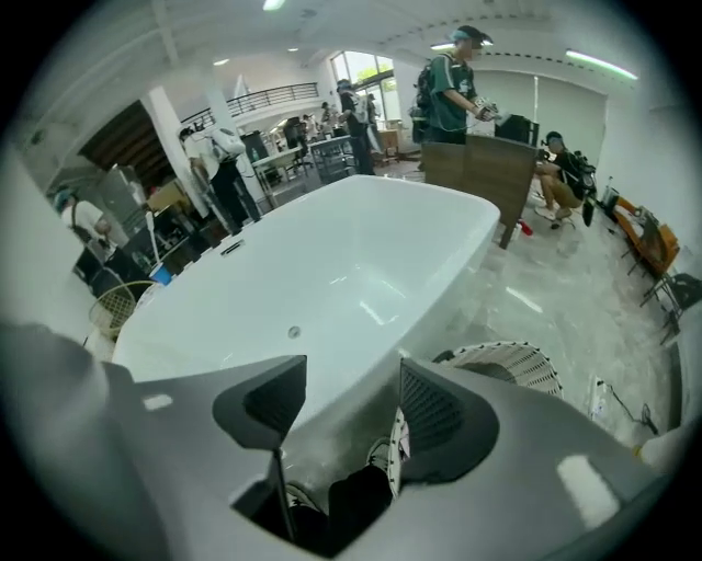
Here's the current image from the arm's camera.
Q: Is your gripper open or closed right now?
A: It's open.
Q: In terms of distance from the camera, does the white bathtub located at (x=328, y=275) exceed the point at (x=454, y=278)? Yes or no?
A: yes
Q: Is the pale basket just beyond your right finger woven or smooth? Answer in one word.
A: Woven
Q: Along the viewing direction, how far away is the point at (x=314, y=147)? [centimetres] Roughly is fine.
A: 240
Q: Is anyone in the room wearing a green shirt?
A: Yes, someone is.
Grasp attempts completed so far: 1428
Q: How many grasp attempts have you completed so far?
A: 1428 grasp attempts
